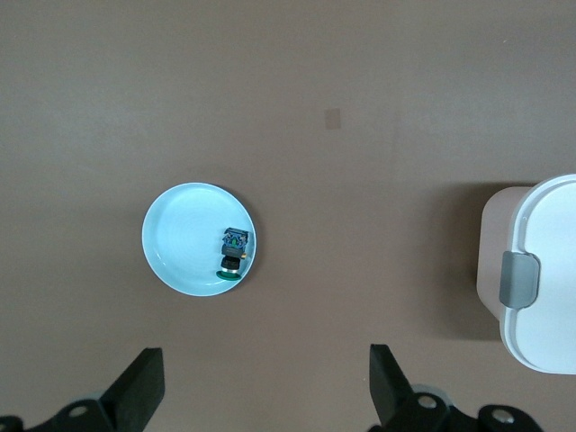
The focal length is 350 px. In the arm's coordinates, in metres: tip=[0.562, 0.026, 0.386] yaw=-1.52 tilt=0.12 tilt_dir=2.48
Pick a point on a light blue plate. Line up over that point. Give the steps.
Light blue plate: at (186, 220)
Spot straight below the gripper: (303, 215)
Gap right in the picture: about -0.190 m
Gap up in the picture: about -0.006 m
Picture right, in the arm's axes = (cos(yaw), sin(yaw)) = (cos(-1.52), sin(-1.52)) = (0.051, -0.999)
Picture up, in the arm's axes = (-sin(yaw), cos(yaw)) = (0.999, 0.051)
Move = gap right * picture right + gap up * picture up = -0.190 * (0.051, -0.999) + (-0.006) * (0.999, 0.051) = (-0.016, 0.190) m
Target = tip + move = (0.562, 0.026) + (-0.016, 0.190) = (0.546, 0.216) m
Length of the move = sqrt((-0.016)^2 + 0.190^2) = 0.191 m
Lined up before the move (within 0.02 m)? 0.191 >= 0.02, so no
